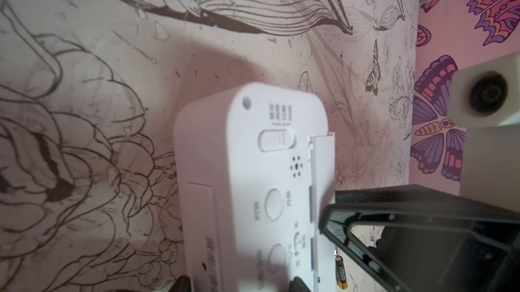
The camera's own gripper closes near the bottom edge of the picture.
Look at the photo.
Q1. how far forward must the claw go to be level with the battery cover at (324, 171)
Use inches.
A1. About 1.5 inches

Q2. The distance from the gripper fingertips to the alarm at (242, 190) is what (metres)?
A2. About 0.051 metres

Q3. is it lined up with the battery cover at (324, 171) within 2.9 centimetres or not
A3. Nope

